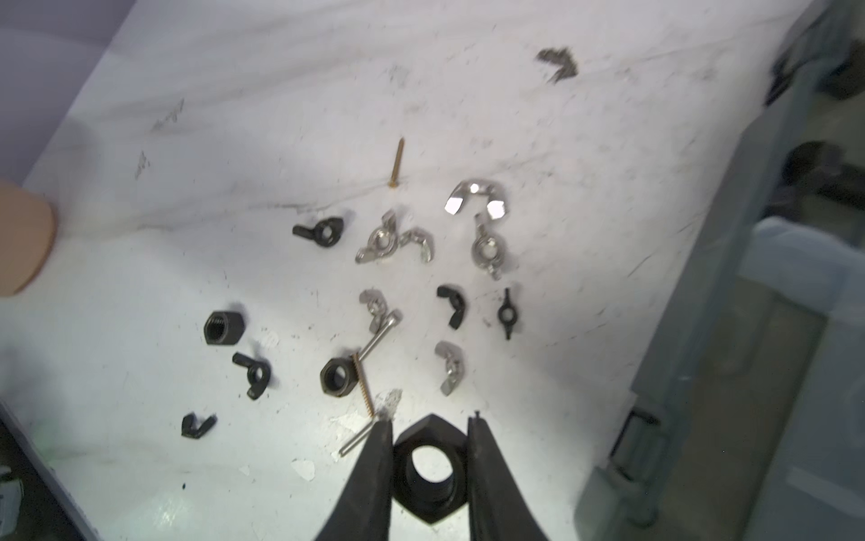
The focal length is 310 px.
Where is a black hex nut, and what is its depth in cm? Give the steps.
Pixel: (338, 380)
Edges: (320, 381), (356, 373)
Size in pixels = √((356 − 320)² + (381 − 373)²) = 37 px
Actual size ≈ 2.4 cm
Distance = focal length × actual size ÷ size in pixels = 310 × 2.4 ÷ 37 = 20.1 cm
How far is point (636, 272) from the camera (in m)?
0.173
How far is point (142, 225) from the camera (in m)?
0.287
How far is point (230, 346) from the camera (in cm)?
22.9
